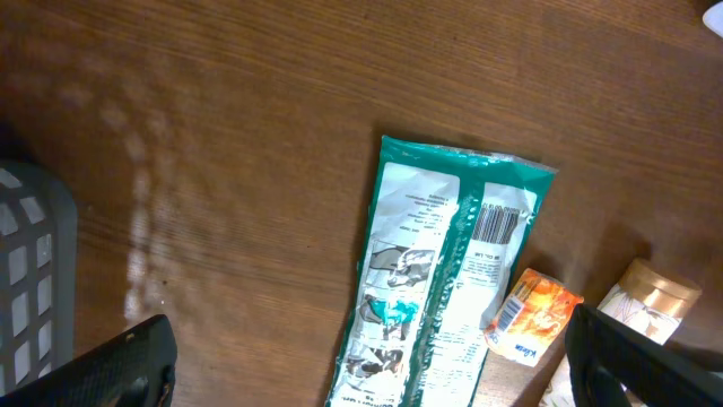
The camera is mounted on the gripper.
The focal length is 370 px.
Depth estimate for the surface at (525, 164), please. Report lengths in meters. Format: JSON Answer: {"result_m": 0.286}
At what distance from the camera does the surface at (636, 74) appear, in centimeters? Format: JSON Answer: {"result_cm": 28.1}
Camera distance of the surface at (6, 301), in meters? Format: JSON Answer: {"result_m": 0.211}
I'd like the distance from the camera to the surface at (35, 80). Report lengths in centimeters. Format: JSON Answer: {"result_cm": 26.6}
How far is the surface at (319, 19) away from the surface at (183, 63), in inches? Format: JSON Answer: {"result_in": 4.1}
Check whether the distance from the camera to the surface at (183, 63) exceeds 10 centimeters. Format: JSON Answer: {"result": true}
